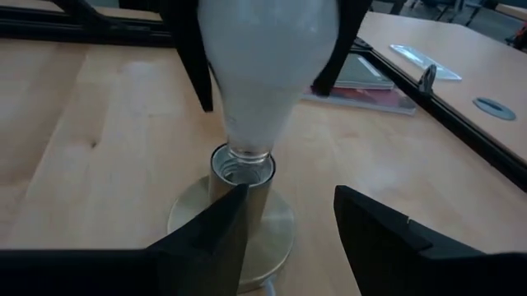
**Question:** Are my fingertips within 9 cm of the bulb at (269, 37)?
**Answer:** yes

